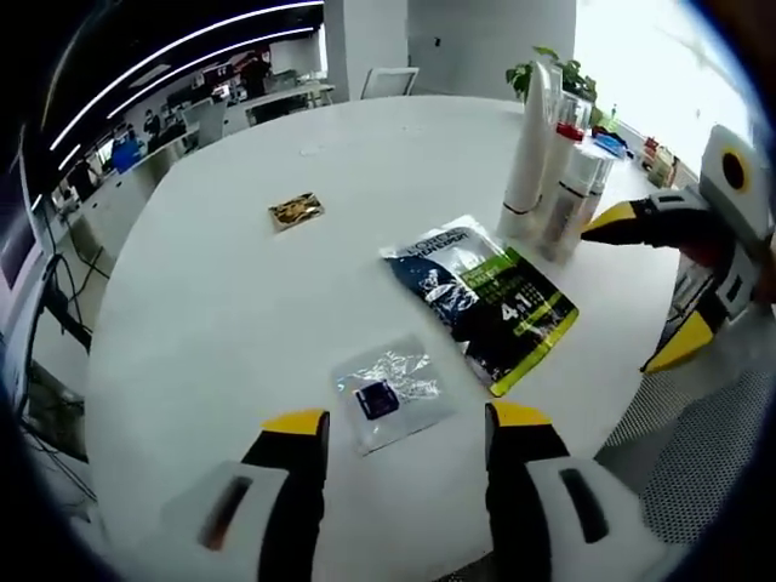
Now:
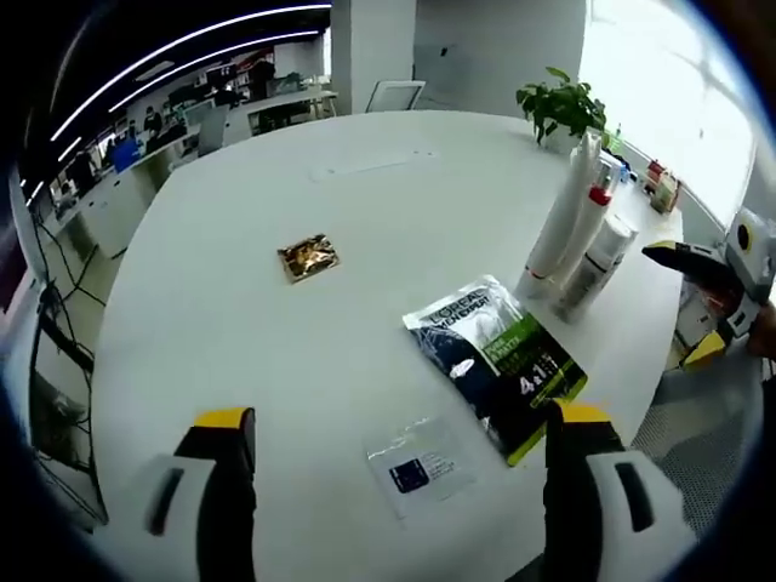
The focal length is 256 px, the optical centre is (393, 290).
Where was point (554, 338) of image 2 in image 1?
[539, 271]
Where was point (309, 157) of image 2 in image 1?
[303, 137]
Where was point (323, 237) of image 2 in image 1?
[310, 194]
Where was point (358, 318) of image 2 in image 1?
[337, 254]
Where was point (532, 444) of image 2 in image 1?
[521, 374]
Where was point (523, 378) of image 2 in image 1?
[504, 305]
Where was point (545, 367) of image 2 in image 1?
[529, 297]
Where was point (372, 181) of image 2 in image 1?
[360, 150]
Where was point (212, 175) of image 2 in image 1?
[211, 160]
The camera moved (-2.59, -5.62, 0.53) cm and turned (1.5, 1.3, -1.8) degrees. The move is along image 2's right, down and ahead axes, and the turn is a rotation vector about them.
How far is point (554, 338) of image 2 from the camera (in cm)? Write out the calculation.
Same point in image 1: (539, 271)
Lens distortion: too large to triangulate
Depth ≈ 21.6 cm
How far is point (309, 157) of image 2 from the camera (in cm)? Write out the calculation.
Same point in image 1: (303, 137)
Lens distortion: too large to triangulate
Depth ≈ 51.4 cm
